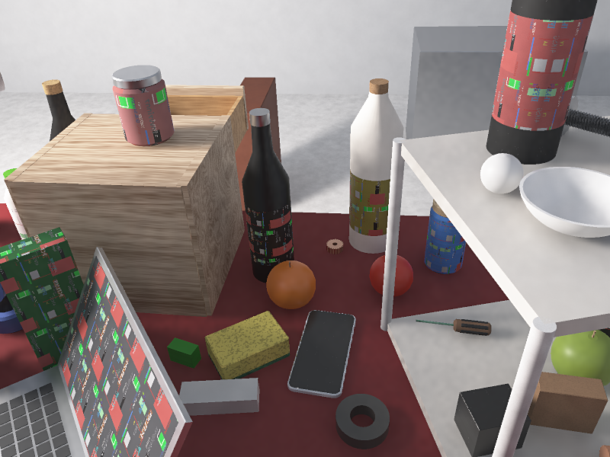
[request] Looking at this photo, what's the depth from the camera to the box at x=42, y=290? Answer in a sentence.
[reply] Its depth is about 70.1 cm.
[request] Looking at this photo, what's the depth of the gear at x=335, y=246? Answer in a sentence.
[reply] Its depth is about 96.6 cm.
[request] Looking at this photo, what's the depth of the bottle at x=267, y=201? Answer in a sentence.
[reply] Its depth is about 80.8 cm.
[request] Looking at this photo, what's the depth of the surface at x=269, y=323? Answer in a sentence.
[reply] Its depth is about 77.2 cm.
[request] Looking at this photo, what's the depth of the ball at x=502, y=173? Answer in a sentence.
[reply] Its depth is about 49.4 cm.
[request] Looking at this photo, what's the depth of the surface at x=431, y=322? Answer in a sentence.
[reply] Its depth is about 77.8 cm.
